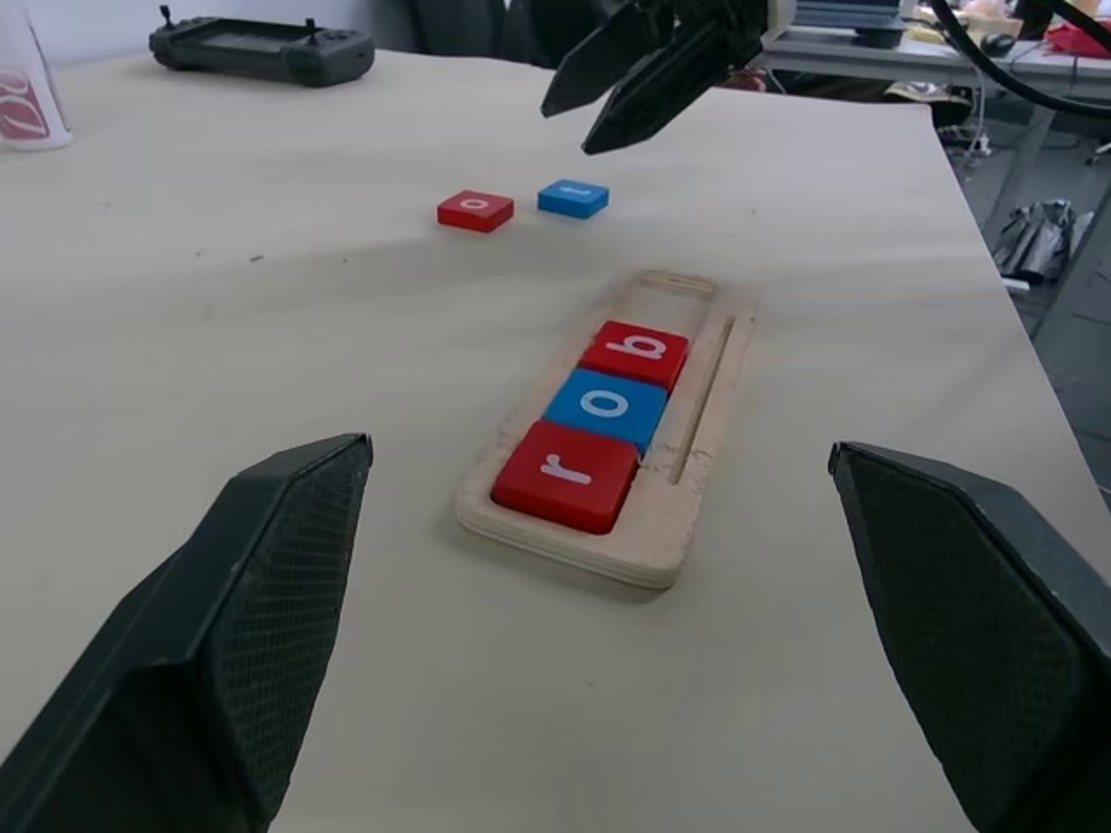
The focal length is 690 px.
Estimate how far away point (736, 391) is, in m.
0.24
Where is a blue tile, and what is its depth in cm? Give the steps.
Location: (599, 403)
Edges: (563, 388), (657, 424)
Apparent span = sqrt((657 - 563)^2 + (424 - 388)^2) = 101 px
Actual span ≈ 3.3 cm
Depth = focal length * actual span / apparent span = 690 * 3.3 / 101 = 22.5 cm
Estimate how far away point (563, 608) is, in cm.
16.8
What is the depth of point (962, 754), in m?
0.07
